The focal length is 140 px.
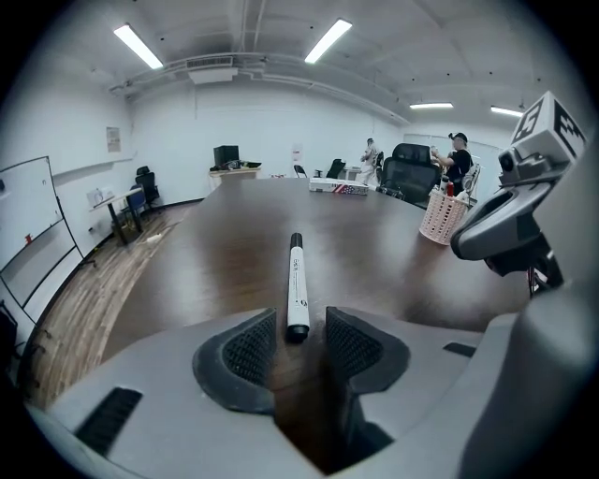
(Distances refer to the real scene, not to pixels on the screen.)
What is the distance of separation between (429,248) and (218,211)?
18.67 inches

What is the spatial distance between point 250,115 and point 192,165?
178.6cm

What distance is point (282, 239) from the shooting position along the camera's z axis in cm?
22.3

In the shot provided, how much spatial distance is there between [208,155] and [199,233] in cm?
367.8

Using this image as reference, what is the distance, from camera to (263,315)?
8.2cm

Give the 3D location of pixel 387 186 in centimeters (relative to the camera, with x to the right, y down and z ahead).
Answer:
(78.3, -47.7, 111.2)

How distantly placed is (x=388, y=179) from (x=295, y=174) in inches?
115.01

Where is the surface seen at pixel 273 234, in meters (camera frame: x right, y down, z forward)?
(-0.045, -0.008, 0.235)

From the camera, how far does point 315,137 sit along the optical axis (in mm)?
3277

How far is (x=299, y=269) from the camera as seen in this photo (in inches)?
5.76

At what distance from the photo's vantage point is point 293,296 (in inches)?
4.60

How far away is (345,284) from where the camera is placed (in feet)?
0.478

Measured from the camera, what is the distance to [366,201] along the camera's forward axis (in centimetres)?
46.4

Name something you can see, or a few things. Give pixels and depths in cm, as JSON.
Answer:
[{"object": "marker", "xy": [297, 286], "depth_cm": 12.6}]

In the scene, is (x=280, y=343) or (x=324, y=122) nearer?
(x=280, y=343)

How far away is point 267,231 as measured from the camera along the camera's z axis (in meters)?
0.243

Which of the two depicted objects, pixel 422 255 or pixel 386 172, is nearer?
pixel 422 255

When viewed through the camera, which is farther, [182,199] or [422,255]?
[182,199]
